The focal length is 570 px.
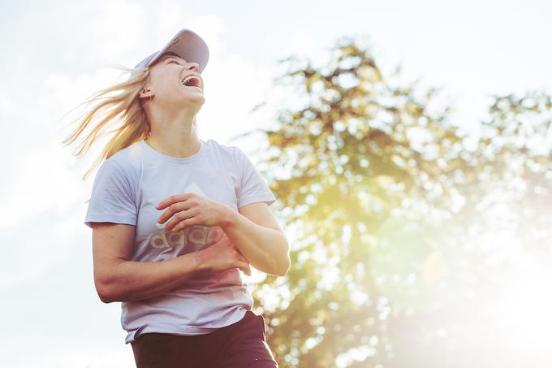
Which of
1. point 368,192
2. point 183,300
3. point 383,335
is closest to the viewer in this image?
point 183,300

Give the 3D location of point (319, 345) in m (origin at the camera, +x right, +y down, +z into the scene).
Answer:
(0.94, 3.48, 12.30)

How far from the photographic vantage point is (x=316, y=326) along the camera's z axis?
39.8 ft

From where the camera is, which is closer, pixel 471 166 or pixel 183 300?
pixel 183 300

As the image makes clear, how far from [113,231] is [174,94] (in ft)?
2.35

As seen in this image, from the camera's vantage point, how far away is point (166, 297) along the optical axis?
2182mm

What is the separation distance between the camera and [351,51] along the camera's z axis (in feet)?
35.9

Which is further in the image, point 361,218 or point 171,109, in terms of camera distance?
point 361,218

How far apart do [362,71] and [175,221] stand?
30.7ft

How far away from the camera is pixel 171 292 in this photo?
2.19m

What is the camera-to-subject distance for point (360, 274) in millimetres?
12969

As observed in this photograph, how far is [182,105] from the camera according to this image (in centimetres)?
252

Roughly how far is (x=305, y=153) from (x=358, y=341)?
15.0 feet

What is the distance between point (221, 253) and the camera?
218cm

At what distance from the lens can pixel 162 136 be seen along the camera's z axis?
98.3 inches

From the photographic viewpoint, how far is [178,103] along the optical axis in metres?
2.53

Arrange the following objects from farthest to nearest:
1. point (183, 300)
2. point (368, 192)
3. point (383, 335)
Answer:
point (383, 335) → point (368, 192) → point (183, 300)

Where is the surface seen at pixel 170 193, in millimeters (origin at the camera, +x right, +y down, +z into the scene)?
(-420, 39, 2279)

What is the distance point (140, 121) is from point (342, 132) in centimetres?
815

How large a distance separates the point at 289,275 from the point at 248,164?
9.61m

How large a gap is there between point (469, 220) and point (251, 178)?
11.5m

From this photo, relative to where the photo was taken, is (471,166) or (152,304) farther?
(471,166)

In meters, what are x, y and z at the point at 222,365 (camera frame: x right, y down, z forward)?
(-0.20, 0.69, 2.17)
